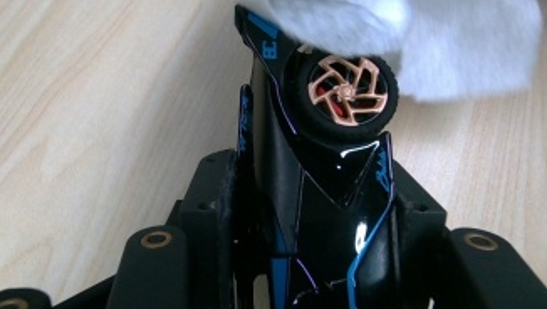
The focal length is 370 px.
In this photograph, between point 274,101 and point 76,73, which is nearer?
point 274,101

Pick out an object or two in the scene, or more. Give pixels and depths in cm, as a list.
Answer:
- copper-spoked wheel [344, 91]: 7.5 cm

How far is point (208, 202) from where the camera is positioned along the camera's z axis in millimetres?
73

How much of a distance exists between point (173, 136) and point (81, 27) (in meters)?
0.07

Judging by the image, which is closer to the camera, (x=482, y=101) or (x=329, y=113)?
(x=329, y=113)

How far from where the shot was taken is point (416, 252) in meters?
0.07

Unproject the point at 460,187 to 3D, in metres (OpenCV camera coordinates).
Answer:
(0.072, 0.013, 0.142)

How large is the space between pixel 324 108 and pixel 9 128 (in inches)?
5.12

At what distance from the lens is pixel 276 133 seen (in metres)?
0.08

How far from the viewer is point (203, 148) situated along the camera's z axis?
0.461 ft

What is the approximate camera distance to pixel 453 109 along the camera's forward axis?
0.498 ft

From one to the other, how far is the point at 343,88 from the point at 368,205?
2.5cm

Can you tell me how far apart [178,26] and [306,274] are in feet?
0.41

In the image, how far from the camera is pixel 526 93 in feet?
0.51

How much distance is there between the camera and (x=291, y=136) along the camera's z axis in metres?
0.08

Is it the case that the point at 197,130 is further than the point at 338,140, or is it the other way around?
the point at 197,130

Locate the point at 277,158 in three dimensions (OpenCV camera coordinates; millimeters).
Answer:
(1, 1, 78)

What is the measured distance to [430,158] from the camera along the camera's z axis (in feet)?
0.47
